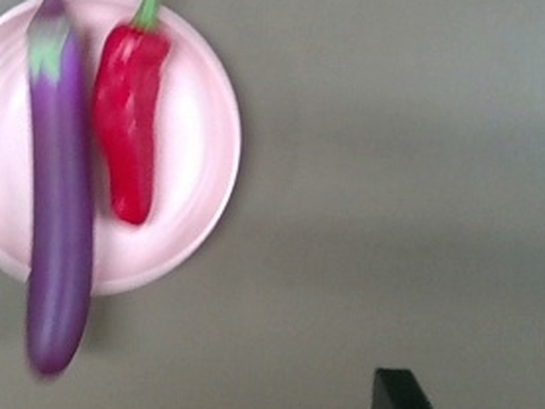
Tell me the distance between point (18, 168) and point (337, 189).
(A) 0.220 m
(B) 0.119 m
(A)
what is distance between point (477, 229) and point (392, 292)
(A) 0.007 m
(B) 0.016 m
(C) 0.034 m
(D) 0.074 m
(D)
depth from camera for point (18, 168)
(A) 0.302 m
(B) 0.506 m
(B)
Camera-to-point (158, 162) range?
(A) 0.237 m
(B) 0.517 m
(B)
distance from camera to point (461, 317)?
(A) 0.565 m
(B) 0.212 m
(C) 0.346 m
(A)
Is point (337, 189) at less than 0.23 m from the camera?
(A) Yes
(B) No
(B)
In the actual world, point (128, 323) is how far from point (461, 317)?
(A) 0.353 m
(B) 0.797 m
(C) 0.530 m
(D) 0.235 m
(D)
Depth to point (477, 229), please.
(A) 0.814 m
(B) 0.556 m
(B)
